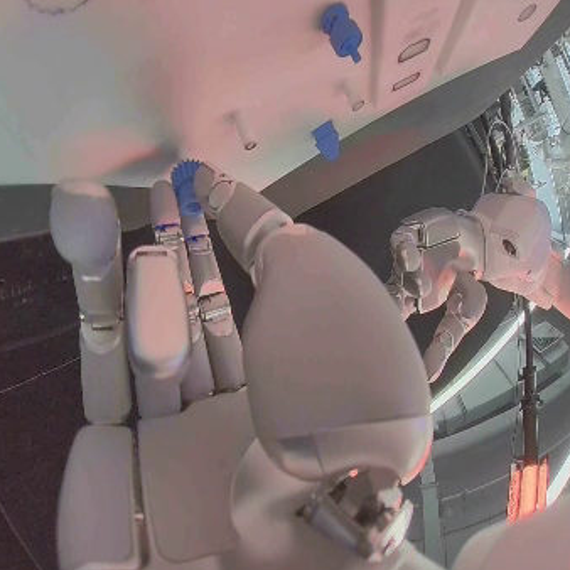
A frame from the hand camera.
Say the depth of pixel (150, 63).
6 cm.
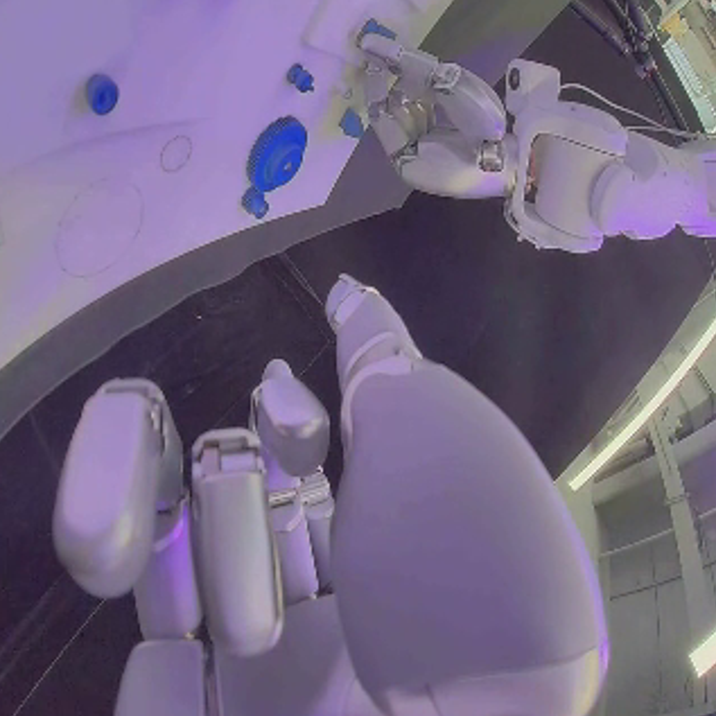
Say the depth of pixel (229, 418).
76 cm.
